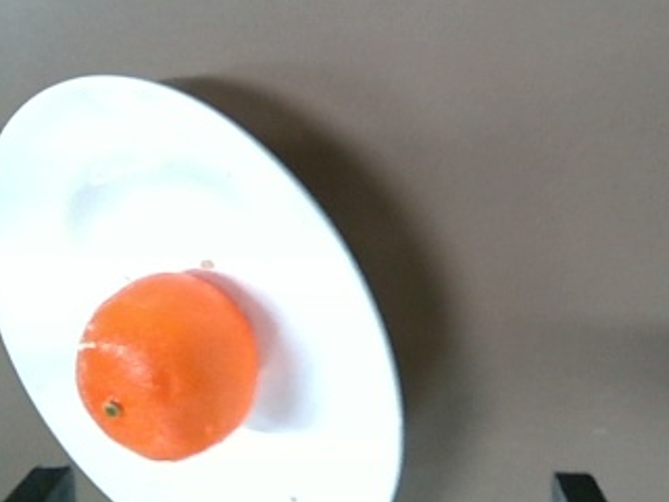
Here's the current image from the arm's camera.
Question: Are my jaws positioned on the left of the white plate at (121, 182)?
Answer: no

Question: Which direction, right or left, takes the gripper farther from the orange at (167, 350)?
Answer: right

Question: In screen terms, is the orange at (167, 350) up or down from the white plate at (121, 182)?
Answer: down

